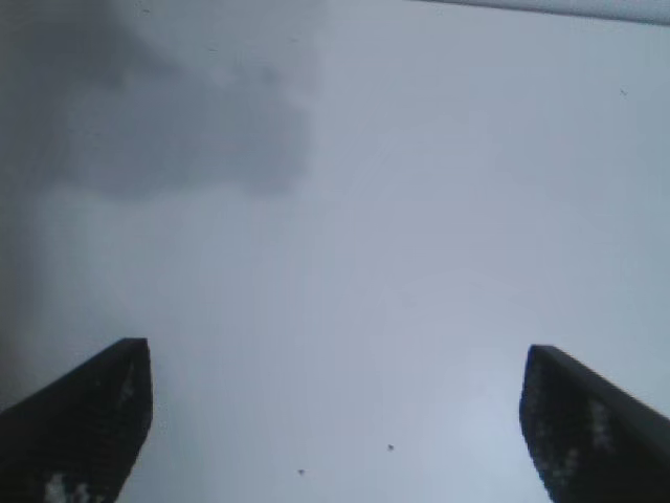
Seen from the camera, pixel (x=295, y=381) lies at a depth of 28 cm.
The z-distance from the camera to pixel (x=485, y=460) is 28 cm.
The scene depth at pixel (x=45, y=334) is 28 cm.
The range from the camera to pixel (x=596, y=310) is 28 cm.
Pixel (x=596, y=310) and pixel (x=224, y=115) are 22 cm apart.
